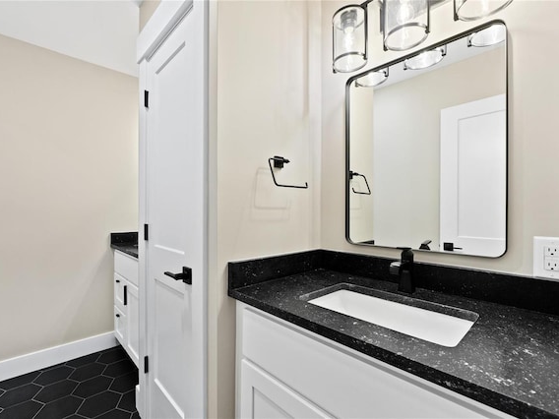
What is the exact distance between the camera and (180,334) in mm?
1292

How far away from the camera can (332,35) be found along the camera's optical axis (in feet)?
4.75

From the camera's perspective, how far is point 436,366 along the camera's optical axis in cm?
59

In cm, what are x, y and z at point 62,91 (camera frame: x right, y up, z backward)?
(-174, 94, -224)

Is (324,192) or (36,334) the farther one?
(36,334)

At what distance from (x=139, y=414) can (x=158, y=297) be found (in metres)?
0.78

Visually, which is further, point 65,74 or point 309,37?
point 65,74

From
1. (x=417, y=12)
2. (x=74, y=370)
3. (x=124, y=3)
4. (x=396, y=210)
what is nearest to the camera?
(x=417, y=12)

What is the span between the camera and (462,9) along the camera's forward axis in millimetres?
1029

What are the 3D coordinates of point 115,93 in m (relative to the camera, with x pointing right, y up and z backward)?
(-1.46, 1.03, -2.52)

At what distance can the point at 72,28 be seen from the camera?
195cm

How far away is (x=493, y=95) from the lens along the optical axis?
3.34ft

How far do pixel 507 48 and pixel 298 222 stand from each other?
3.26ft

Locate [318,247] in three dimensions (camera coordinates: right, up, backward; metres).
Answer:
(0.20, -0.20, -1.52)

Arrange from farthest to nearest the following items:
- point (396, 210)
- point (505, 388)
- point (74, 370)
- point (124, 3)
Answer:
point (74, 370) > point (124, 3) > point (396, 210) > point (505, 388)

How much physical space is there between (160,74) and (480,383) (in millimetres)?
1730

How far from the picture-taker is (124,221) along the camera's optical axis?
102 inches

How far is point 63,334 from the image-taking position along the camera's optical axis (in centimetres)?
225

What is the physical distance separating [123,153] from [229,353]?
2.18 metres

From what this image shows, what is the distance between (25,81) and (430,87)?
271 cm

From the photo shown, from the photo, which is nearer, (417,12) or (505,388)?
(505,388)

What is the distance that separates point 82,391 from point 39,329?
0.68 meters

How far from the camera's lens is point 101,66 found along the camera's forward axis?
7.96ft
